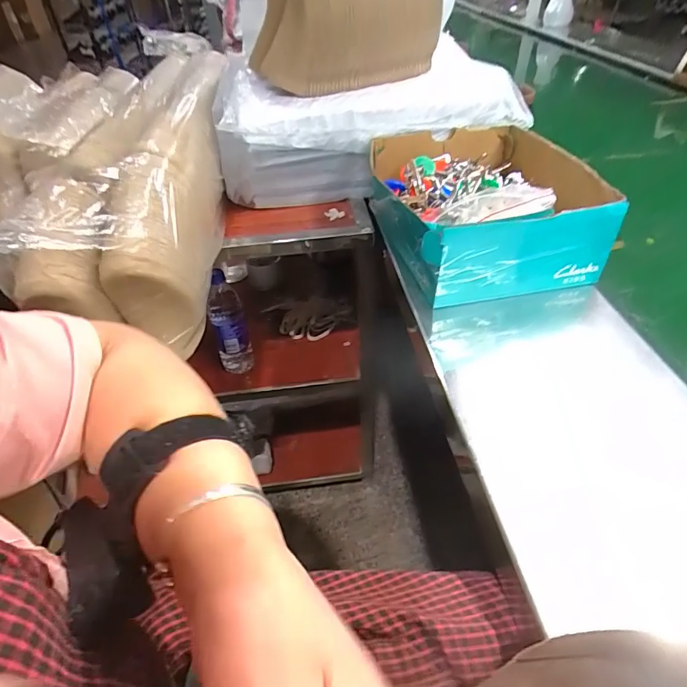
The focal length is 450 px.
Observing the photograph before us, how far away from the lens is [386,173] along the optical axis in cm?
73.6

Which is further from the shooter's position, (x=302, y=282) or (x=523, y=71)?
(x=523, y=71)

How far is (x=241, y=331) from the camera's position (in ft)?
2.79

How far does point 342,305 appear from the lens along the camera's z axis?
1041mm

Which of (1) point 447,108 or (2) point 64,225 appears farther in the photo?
(1) point 447,108

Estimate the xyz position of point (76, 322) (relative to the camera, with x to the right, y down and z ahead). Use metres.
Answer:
(-0.160, -0.013, 0.270)

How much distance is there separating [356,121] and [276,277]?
480 millimetres

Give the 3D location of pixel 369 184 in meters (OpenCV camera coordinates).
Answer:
(0.043, -0.260, 0.741)

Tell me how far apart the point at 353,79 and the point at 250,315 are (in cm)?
56.2

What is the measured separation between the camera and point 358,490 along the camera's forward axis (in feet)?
3.82

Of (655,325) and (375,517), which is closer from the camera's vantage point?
(655,325)

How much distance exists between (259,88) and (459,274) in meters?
0.48

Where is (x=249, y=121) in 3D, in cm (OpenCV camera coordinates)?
(-13.5, -32.0, 65.2)

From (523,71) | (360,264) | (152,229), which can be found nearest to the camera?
(152,229)

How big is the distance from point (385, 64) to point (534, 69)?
1.59 metres

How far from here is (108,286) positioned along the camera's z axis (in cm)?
47.2

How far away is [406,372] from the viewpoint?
109.0 cm

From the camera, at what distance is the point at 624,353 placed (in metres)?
0.51

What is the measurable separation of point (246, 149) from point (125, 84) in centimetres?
41.2

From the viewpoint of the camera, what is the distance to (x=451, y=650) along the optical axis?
0.32 metres

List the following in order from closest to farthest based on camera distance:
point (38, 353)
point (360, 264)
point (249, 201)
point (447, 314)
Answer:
1. point (38, 353)
2. point (447, 314)
3. point (249, 201)
4. point (360, 264)

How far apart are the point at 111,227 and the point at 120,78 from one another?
66.8cm

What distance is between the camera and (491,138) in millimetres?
707
